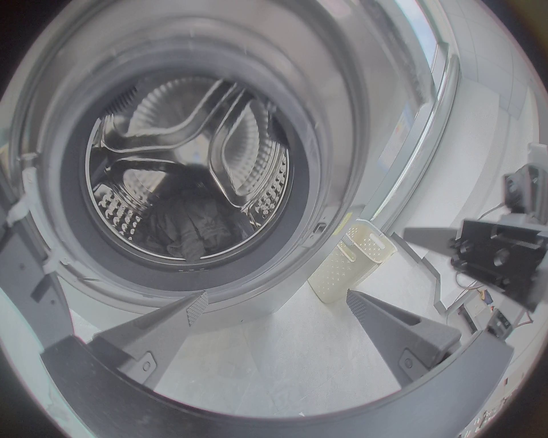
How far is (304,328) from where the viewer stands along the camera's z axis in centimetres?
51.8

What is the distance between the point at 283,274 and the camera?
11.89 inches

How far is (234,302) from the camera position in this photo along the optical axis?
0.296 metres

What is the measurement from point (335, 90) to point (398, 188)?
204.2 centimetres

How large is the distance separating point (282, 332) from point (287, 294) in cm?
22.3

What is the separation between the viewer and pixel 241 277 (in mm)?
256

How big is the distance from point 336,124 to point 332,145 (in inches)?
0.91

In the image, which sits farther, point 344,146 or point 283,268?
point 283,268

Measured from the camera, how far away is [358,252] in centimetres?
49.1

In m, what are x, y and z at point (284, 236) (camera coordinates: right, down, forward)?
(0.019, 0.029, 0.238)

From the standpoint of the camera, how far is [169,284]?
209 mm

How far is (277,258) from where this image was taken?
0.250 meters

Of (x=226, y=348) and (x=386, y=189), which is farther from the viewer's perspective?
(x=386, y=189)

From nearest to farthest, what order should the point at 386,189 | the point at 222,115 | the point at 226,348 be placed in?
1. the point at 222,115
2. the point at 226,348
3. the point at 386,189

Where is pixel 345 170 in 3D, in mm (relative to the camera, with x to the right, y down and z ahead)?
(95, -63, 178)

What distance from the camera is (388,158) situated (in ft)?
0.630

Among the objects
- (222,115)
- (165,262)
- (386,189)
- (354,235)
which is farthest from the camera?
(386,189)

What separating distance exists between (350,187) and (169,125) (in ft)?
1.283

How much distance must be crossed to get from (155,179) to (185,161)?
4.03 inches

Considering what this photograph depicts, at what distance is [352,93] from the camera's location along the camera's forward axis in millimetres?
106

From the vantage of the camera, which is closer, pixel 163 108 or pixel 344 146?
pixel 344 146

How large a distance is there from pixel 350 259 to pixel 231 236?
45.1cm

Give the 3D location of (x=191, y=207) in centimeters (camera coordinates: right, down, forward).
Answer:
(-17.5, -2.4, 29.6)
